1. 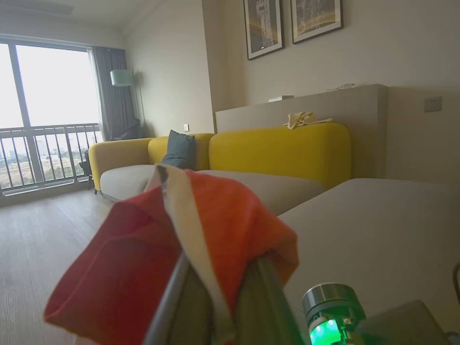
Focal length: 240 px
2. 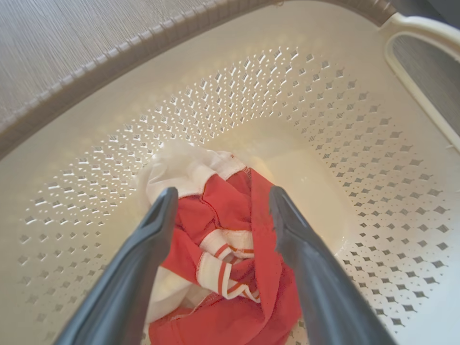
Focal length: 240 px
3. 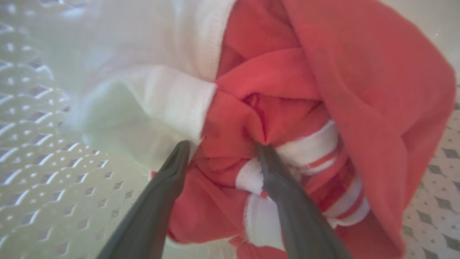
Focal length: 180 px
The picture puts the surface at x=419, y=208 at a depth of 0.17 m.
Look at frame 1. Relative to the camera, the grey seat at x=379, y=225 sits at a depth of 0.67 m.
